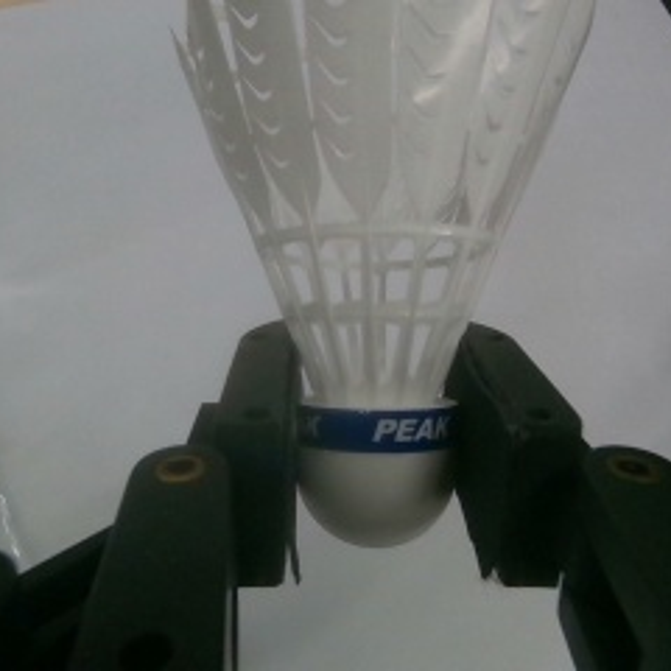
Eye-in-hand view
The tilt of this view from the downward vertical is 25 degrees.
